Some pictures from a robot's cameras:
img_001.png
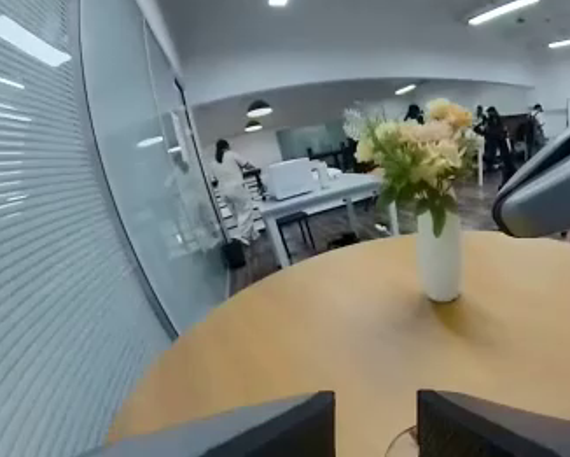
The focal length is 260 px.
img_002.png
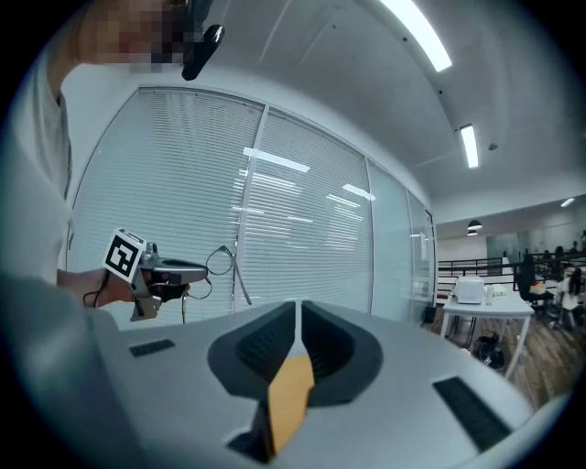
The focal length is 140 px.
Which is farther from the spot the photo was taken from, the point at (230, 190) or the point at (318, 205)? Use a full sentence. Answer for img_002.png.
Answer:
Between the point at (318, 205) and the point at (230, 190), the one that lies farther from the camera is the point at (318, 205).
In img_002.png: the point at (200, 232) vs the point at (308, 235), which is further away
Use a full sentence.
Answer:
Ranking the point at (200, 232) and the point at (308, 235) by depth, the farther comes out as the point at (308, 235).
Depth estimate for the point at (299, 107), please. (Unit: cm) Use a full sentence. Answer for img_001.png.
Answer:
The range from the camera to the point at (299, 107) is 492.2 cm.
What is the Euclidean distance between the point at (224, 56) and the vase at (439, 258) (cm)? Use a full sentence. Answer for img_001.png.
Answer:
From the point at (224, 56) to the vase at (439, 258) it is 462.4 cm.
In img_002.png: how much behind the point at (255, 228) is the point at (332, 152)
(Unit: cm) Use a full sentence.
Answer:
The point at (332, 152) is more remote from the camera than the point at (255, 228) by 38.0 cm.
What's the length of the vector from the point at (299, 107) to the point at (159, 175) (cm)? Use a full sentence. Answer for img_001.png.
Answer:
Between the point at (299, 107) and the point at (159, 175), the distance is 389.7 cm.
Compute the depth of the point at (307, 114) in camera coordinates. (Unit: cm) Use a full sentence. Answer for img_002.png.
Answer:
The picture puts the point at (307, 114) at a depth of 99.8 cm.
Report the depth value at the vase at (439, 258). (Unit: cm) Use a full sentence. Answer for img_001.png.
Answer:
The vase at (439, 258) lies at roughly 36.6 cm from the camera.
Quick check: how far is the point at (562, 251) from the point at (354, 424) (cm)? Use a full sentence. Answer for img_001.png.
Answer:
The 3D distance between the point at (562, 251) and the point at (354, 424) comes to 58.1 cm.
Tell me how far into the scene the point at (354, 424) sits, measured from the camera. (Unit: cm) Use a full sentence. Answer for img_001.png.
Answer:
The point at (354, 424) has a depth from the camera of 24.2 cm.
